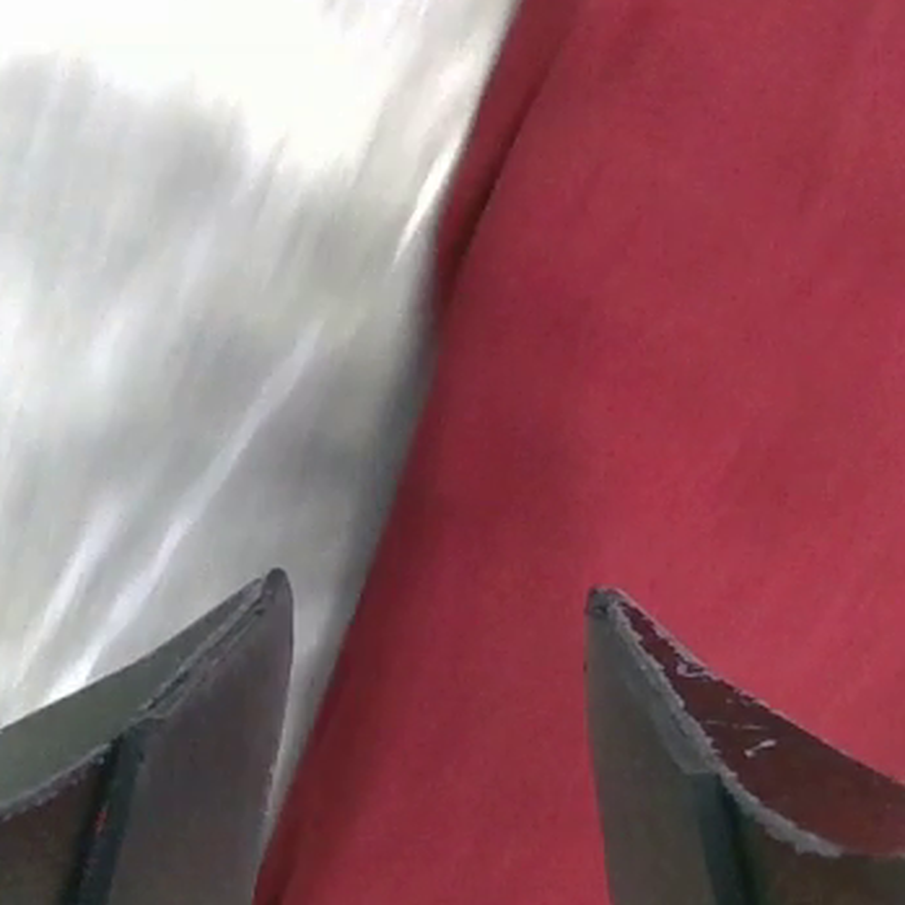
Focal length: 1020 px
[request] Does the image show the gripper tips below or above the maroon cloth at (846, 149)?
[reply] below
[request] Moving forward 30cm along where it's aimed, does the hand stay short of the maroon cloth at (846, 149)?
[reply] nope
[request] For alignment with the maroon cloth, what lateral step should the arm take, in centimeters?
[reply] right: 9.6cm
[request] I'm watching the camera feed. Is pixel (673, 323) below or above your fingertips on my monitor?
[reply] above
